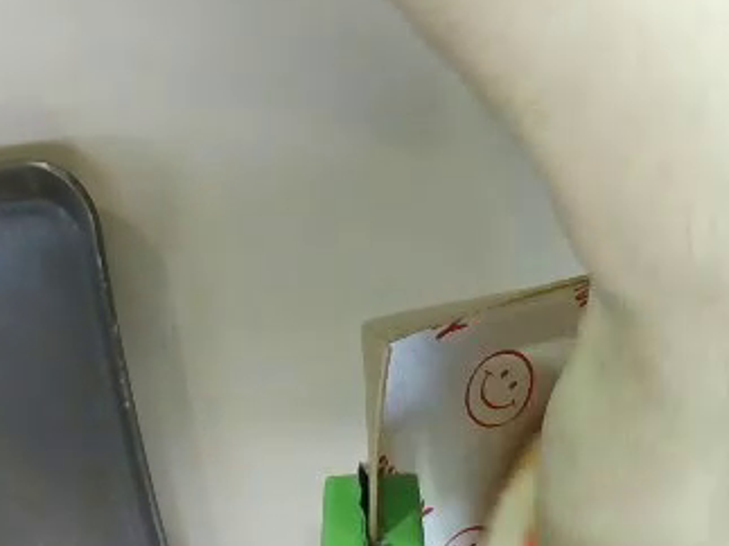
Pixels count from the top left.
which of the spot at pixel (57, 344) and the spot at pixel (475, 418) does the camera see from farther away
The spot at pixel (57, 344).
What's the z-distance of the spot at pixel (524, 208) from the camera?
356 mm.
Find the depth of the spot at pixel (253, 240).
356 mm.
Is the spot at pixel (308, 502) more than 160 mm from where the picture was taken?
Yes.
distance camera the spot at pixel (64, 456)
376 mm.
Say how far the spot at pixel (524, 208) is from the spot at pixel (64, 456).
249 mm.
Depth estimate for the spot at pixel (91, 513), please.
384 mm.
